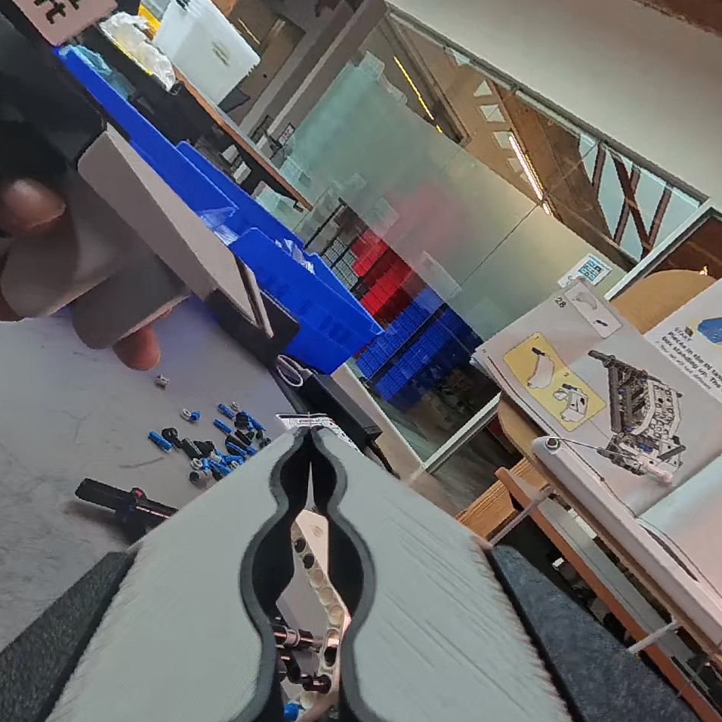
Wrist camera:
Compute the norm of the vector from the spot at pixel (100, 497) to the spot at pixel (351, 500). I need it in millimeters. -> approximately 210mm
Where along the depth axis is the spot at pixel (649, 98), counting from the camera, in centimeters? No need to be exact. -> approximately 459cm
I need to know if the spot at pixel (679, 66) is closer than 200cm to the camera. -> no
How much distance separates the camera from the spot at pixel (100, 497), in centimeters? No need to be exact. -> approximately 27cm
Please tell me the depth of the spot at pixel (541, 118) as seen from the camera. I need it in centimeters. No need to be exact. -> approximately 528cm
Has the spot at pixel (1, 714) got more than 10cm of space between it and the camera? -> no
